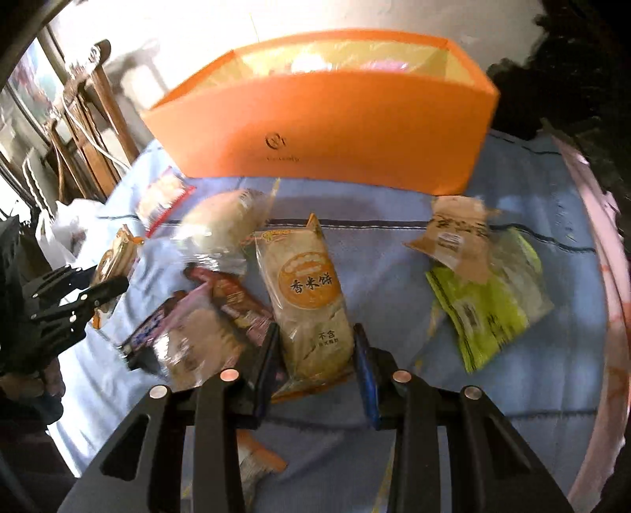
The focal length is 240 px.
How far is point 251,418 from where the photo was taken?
2.48 inches

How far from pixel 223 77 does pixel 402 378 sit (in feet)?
1.364

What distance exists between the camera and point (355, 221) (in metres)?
0.203

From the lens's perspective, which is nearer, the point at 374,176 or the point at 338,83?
the point at 338,83

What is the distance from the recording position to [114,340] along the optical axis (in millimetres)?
196

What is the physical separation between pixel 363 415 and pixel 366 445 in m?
0.023

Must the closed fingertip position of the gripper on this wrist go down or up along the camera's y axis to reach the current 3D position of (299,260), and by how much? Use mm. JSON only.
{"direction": "up", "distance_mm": 40}

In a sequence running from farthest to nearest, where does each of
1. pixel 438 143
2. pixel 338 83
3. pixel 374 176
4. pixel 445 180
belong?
pixel 374 176
pixel 445 180
pixel 438 143
pixel 338 83

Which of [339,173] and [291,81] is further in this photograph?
[339,173]

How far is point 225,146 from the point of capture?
21.1 centimetres

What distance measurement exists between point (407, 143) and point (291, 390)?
0.599 feet

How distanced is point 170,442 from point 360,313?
14.3 cm

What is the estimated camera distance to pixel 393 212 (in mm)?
200

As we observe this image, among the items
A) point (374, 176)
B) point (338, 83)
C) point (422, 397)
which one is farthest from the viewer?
point (374, 176)

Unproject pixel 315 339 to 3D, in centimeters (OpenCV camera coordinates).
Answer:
(-0.1, 3.3, 10.9)

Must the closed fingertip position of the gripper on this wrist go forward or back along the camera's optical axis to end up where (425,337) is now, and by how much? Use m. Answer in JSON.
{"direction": "forward", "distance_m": 0.023}

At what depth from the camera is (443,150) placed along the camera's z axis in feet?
0.500

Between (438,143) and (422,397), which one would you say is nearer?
(422,397)

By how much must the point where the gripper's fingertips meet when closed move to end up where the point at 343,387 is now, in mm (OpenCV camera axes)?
(17, 43, 19)

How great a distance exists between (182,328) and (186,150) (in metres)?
0.197

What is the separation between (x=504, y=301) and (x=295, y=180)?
0.216 m

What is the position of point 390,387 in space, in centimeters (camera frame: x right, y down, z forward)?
(2.5, 4.1, 7.4)

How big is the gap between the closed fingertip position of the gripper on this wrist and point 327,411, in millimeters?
62

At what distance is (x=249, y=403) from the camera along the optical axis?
0.067 meters

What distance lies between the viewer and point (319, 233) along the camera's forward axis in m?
0.135

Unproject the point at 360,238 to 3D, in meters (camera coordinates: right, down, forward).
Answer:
(0.035, -0.023, 0.195)

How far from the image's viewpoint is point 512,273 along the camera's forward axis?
13.5 centimetres
